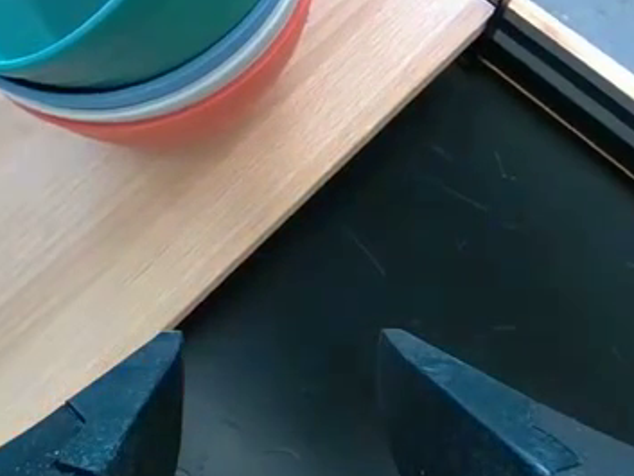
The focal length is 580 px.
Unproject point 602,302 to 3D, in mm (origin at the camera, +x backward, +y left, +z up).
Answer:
(-309, -140, -33)

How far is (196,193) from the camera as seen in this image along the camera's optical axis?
0.28 m

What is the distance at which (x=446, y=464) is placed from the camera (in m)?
0.08

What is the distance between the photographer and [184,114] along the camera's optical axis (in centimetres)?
21.7

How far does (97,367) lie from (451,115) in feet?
0.76

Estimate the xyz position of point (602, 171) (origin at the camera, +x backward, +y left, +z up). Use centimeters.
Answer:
(-32.6, -14.6, 3.4)

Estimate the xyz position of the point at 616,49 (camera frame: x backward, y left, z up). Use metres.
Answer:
(-1.315, -0.613, 0.389)

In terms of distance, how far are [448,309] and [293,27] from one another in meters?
0.16

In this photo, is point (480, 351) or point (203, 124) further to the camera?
point (480, 351)

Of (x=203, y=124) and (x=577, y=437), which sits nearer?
(x=577, y=437)

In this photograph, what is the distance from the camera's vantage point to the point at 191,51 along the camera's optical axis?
0.628ft

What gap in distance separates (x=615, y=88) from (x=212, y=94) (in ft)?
0.73

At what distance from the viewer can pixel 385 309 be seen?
312 millimetres

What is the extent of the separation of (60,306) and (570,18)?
1.35 m

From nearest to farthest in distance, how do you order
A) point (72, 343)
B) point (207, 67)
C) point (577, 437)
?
point (577, 437) → point (207, 67) → point (72, 343)

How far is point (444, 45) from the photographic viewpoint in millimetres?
296

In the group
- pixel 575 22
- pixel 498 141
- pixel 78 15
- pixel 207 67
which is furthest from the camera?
pixel 575 22

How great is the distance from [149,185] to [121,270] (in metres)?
0.04

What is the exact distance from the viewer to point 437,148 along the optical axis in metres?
0.33

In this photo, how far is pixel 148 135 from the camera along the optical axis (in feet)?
0.75

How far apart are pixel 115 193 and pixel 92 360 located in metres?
0.08

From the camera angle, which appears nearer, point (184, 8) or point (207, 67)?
point (184, 8)

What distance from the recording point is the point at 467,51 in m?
0.35
